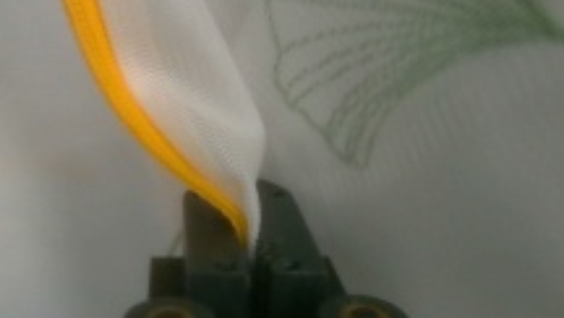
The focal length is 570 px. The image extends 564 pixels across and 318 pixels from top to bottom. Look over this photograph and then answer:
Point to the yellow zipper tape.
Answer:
(77, 19)

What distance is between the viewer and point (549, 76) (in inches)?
4.83

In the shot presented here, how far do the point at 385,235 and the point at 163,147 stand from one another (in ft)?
0.237

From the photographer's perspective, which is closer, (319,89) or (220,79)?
(220,79)

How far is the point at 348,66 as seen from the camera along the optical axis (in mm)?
136

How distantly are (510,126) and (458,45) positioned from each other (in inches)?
0.78

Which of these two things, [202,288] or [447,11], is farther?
[447,11]

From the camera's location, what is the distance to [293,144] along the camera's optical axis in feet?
0.484

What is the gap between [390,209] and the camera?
14.6 cm

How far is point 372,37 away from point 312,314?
0.235ft

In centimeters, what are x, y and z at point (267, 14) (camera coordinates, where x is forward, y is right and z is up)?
(14.0, -0.4, 3.5)

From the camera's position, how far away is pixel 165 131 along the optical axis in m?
0.097

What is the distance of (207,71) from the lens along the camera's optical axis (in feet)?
0.341

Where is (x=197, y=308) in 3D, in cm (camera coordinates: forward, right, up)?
(7.1, -1.1, -1.9)

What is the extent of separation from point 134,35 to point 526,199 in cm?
8.8

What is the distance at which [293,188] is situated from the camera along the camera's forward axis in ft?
0.495

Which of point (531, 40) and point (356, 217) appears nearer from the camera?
point (531, 40)

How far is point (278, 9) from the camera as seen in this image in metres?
0.138
